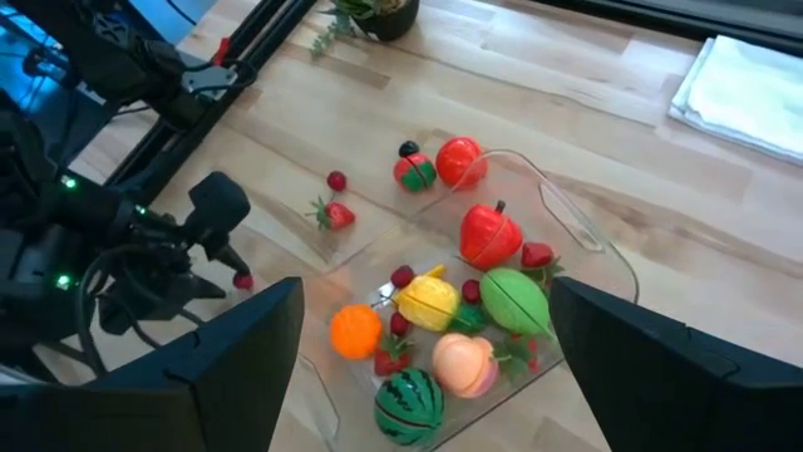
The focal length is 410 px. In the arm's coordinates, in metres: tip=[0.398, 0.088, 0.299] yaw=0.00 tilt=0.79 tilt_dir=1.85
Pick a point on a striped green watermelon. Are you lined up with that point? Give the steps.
Striped green watermelon: at (408, 407)
Spot straight below the gripper: (496, 363)
Offset right in the image ≈ -0.071 m
Offset up in the image ≈ -0.034 m
Image right, in the arm's axes = (cos(yaw), sin(yaw)) = (cos(0.00), sin(0.00)) = (1.000, 0.000)
Image up, in the arm's axes = (-sin(yaw), cos(yaw)) = (0.000, 1.000)
Move = offset right × image right + offset up × image up = -0.071 × (1.000, 0.000) + (-0.034) × (0.000, 1.000) = (-0.071, -0.034) m
New position = tip + move = (0.398, 0.088) + (-0.071, -0.034) = (0.327, 0.054) m
Length of the move = √((-0.071)² + (-0.034)²) = 0.079 m
Lined up (within 0.02 m)? 0.079 ≥ 0.02, so no
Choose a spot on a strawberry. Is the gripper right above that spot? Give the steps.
Strawberry: at (392, 355)
Spot straight below the gripper: (496, 363)
Offset right in the image ≈ -0.095 m
Offset up in the image ≈ 0.009 m
Image right, in the arm's axes = (cos(yaw), sin(yaw)) = (cos(0.00), sin(0.00)) = (1.000, 0.000)
Image up, in the arm's axes = (-sin(yaw), cos(yaw)) = (0.000, 1.000)
Move = offset right × image right + offset up × image up = -0.095 × (1.000, 0.000) + 0.009 × (0.000, 1.000) = (-0.095, 0.009) m
New position = tip + move = (0.398, 0.088) + (-0.095, 0.009) = (0.303, 0.097) m
Length of the move = √((-0.095)² + 0.009²) = 0.095 m
Lined up (within 0.02 m)? 0.095 ≥ 0.02, so no
